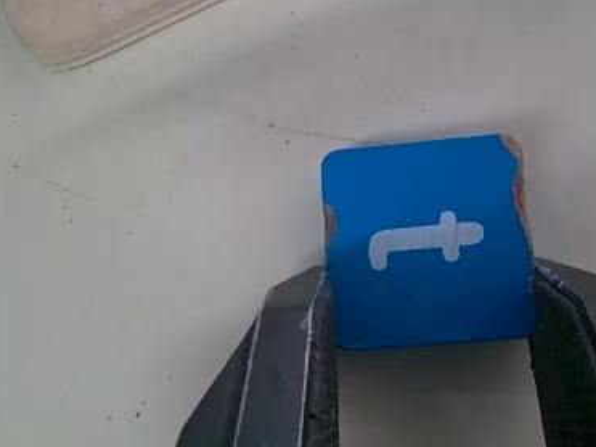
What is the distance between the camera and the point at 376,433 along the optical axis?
0.314ft

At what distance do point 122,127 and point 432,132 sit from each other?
0.180ft

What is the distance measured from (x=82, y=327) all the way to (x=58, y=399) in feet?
0.04

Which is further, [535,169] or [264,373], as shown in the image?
[535,169]

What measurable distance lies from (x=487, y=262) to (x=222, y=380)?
42 millimetres

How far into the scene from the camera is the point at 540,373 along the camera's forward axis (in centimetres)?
8.4

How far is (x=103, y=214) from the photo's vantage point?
11.3 centimetres

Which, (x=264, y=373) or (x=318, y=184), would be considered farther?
(x=318, y=184)

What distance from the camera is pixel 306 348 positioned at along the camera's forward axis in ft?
0.24

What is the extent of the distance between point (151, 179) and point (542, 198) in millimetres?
68

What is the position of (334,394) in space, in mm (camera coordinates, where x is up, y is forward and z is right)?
(-23, 83, 5)

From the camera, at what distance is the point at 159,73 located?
0.12 metres

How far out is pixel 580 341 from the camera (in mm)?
69

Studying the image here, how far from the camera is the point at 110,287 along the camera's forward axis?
11.0 centimetres

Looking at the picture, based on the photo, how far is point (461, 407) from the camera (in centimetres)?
9.5

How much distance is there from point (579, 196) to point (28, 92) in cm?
9.8

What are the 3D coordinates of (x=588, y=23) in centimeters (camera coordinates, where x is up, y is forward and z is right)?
(3.7, 11.3, 5.4)

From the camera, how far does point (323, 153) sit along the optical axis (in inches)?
4.40

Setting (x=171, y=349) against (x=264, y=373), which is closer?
(x=264, y=373)

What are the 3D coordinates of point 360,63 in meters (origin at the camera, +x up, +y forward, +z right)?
(0.029, 0.115, 0.012)

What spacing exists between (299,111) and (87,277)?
4.6cm
